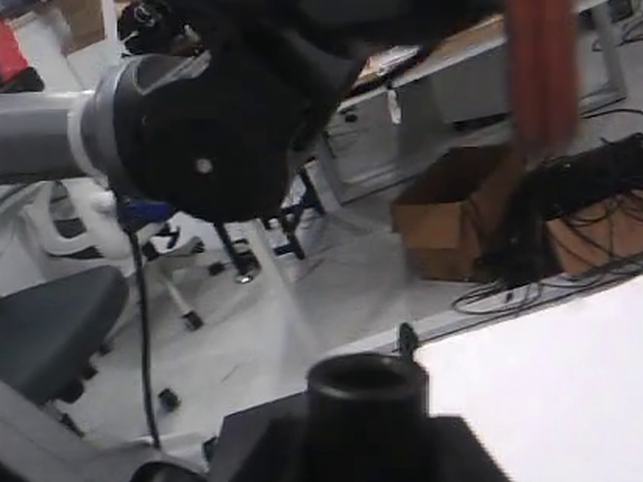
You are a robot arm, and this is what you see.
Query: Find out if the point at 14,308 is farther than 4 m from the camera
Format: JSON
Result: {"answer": false}
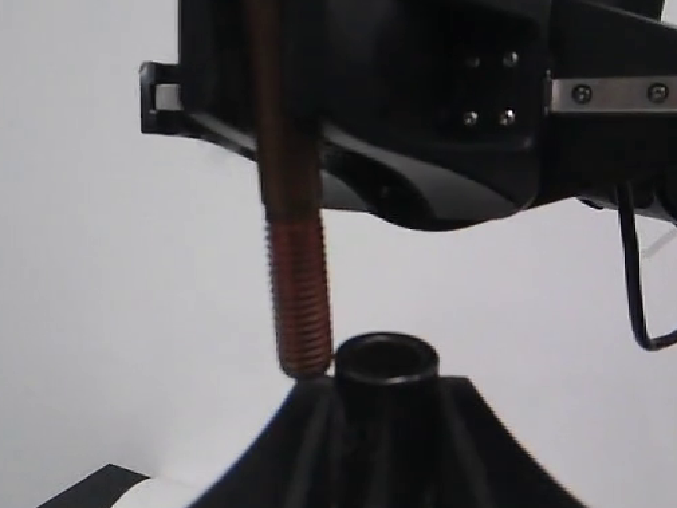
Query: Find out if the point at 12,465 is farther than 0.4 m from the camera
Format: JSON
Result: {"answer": true}
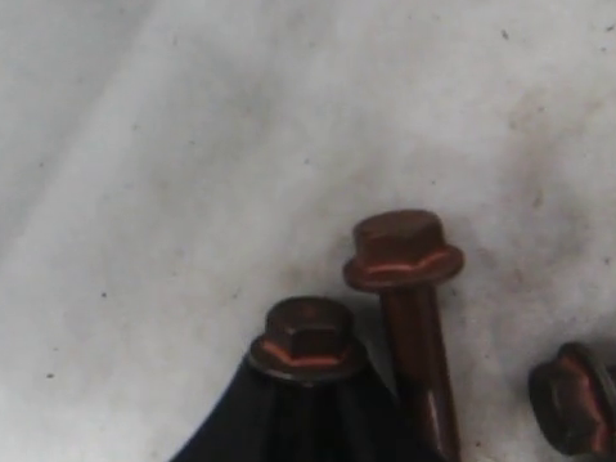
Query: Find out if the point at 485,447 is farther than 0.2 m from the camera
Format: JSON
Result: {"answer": false}
